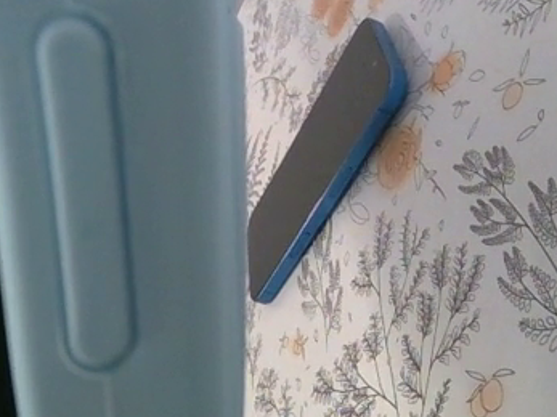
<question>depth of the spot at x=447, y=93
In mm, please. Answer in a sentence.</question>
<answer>It's about 278mm away.</answer>
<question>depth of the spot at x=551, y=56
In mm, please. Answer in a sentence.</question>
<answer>It's about 230mm away.</answer>
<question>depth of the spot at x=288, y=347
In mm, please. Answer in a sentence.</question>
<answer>It's about 334mm away.</answer>
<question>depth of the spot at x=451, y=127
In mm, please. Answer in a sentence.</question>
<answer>It's about 267mm away.</answer>
